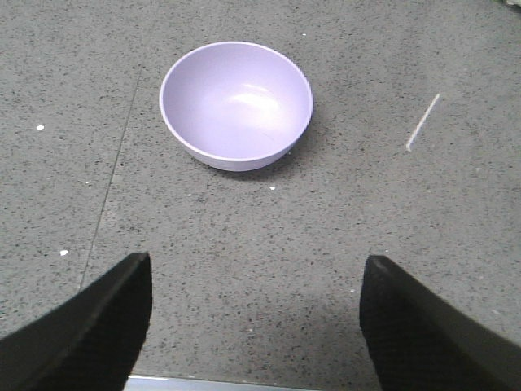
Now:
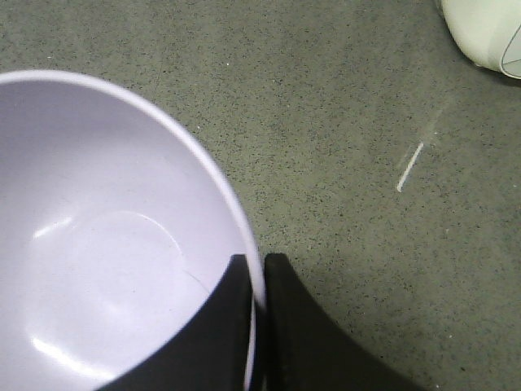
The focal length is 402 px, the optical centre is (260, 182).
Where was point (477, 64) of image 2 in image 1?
[510, 3]
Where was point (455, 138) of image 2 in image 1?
[486, 76]
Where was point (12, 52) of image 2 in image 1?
out of view
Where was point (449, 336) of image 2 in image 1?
[478, 277]
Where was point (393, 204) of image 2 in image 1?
[419, 141]
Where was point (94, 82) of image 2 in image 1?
moved
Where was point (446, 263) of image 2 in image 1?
[475, 202]
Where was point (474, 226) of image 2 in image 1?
[505, 165]
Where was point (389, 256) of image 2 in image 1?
[414, 193]
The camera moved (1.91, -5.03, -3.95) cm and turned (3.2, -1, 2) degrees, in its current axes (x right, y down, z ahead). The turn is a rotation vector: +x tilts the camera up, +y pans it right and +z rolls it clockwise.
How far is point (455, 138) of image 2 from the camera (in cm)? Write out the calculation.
Match in image 1: (486, 76)
Lens distortion: small
Corrected for the turn = (486, 76) rotated by (-3.2, 1, -2) degrees = (489, 91)
Disparity in y = 91 − 138 = -47 px
Pixels from centre = 91 − 182 = -91 px
Depth = (focal length × move down − pixels from centre × move ahead) / disparity = (402 × (-5.03) − (-91) × (-3.95)) / (-47) = (-2022.06 − 359.45) / (-47) = -2381.51 / (-47) = 50.7 cm
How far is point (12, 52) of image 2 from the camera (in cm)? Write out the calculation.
Match in image 1: out of view, so can't triangulate
Depth ≈ 56.1 cm
